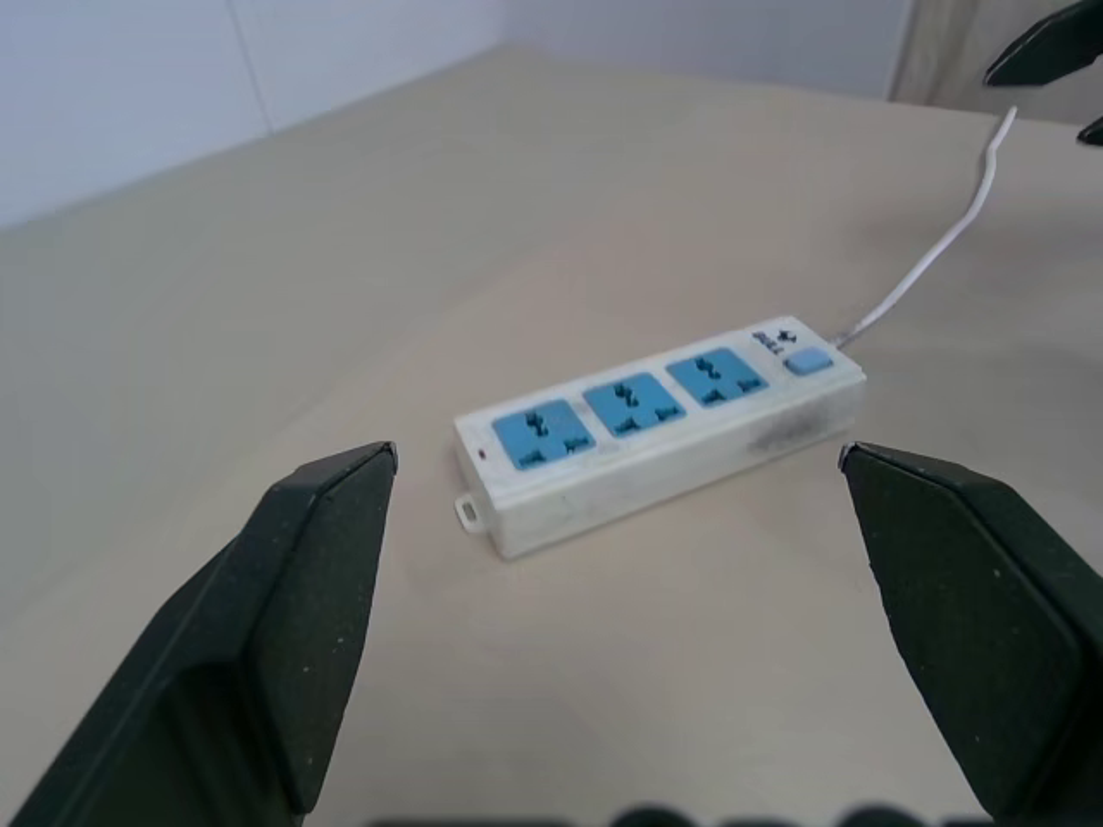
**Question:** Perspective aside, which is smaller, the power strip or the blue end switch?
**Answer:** blue end switch

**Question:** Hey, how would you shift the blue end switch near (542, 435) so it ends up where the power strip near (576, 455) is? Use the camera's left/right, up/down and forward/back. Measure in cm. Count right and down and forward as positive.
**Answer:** +1.3, +0.8, -1.3

